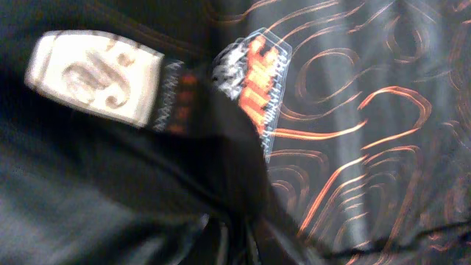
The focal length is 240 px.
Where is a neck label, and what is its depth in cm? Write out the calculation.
Position in the image: (96, 77)
Edges: (83, 110), (106, 33)
Size in the image = √((106 − 83)² + (110 − 33)²) = 80 px
Real size ≈ 3.4 cm
Depth = focal length × real size ÷ size in the image = 240 × 3.4 ÷ 80 = 10.2 cm
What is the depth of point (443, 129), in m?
0.253
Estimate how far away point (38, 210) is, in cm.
9.7
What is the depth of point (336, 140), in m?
0.177
